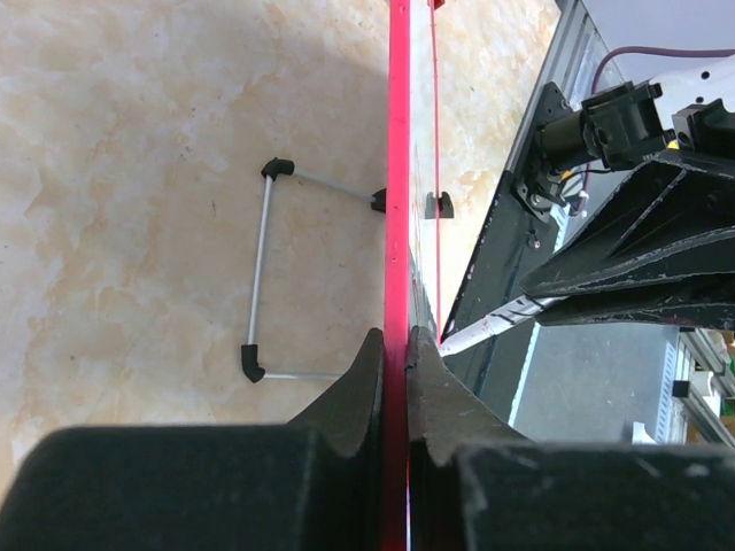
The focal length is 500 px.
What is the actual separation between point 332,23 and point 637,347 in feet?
2.016

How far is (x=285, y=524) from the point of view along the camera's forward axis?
0.031 m

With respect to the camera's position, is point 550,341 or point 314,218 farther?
point 550,341

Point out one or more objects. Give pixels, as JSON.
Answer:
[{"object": "wire leg", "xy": [257, 276]}]

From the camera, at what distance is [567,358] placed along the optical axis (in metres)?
0.585

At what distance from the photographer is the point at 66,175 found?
0.920 feet

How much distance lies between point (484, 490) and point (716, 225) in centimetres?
19.3

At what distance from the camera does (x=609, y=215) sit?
0.688ft

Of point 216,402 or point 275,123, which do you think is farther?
point 275,123

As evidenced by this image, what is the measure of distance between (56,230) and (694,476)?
1.017ft

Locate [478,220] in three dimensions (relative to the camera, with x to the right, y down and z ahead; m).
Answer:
(0.117, -0.057, 0.515)

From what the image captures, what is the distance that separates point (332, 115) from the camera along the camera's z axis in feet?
1.327

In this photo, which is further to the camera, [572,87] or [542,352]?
[572,87]

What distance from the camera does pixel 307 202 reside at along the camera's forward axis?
14.90 inches

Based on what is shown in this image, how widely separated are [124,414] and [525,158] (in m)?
0.484

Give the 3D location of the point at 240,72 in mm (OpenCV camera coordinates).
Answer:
(-89, -144, 356)

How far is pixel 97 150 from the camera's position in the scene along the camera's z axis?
292mm

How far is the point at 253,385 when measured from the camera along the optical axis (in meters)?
0.334
